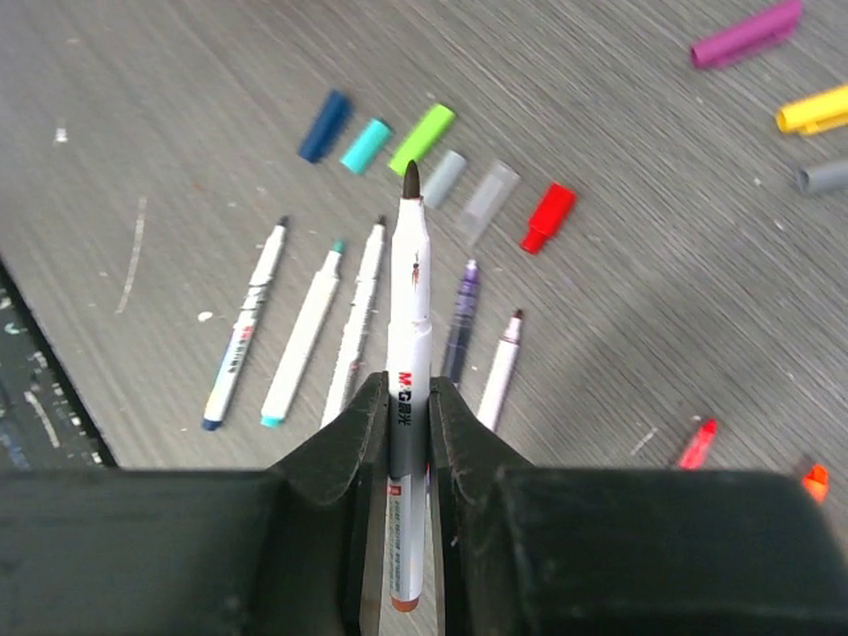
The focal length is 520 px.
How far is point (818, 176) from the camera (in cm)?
21.0
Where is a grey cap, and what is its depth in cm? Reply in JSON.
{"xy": [826, 178], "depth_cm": 21.0}
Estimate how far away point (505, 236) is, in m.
0.263
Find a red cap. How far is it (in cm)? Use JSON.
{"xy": [558, 202], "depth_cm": 24.4}
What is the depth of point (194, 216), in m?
0.330
